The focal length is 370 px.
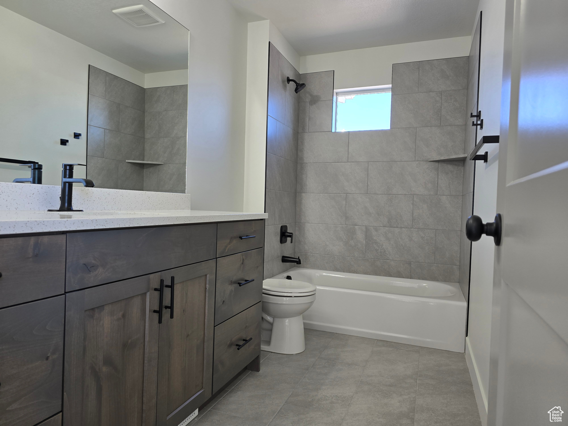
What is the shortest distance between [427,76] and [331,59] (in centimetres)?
96

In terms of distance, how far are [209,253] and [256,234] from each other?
1.58ft

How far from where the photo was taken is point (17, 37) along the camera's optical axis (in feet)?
4.62

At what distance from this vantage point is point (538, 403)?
0.45 metres

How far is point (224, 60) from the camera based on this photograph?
289cm

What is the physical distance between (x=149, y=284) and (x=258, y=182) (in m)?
1.98

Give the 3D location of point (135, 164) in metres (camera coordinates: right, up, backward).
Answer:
(-0.80, 0.26, -2.02)

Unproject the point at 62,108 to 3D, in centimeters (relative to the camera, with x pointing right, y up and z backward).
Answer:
(-94, 44, -159)

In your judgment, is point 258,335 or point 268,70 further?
point 268,70

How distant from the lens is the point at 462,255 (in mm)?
3119

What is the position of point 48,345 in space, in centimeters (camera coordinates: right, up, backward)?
(-61, -34, -96)

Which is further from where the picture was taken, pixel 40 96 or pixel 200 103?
pixel 200 103

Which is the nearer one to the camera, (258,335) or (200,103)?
(258,335)

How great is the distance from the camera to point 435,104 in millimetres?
3410

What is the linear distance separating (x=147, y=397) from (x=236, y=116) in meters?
2.31

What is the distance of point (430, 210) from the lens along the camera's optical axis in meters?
3.46

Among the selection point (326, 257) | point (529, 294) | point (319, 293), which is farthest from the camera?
point (326, 257)

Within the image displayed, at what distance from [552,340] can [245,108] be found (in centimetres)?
307

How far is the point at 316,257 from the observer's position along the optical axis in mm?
3854

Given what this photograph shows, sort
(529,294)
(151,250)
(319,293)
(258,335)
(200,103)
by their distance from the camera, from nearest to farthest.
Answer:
(529,294), (151,250), (258,335), (200,103), (319,293)

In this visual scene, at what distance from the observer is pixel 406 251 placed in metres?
3.54

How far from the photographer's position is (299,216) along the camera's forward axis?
3.91 metres

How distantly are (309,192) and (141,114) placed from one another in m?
2.13
